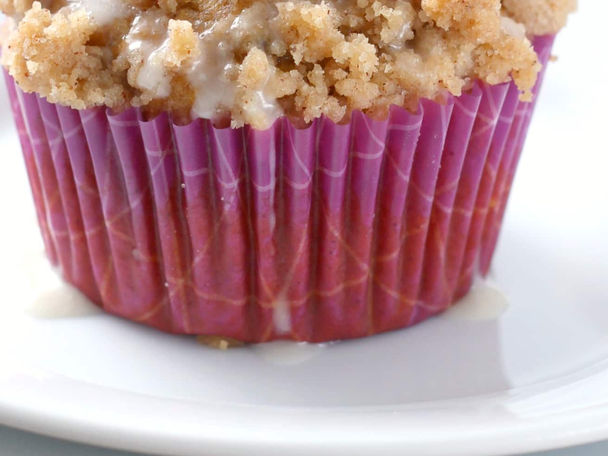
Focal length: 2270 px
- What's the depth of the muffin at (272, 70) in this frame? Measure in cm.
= 28.0
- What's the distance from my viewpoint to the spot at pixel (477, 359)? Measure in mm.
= 295
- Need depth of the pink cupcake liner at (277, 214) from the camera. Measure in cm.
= 29.2
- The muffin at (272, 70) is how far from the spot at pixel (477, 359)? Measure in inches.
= 1.9
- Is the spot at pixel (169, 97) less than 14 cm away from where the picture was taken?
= No.
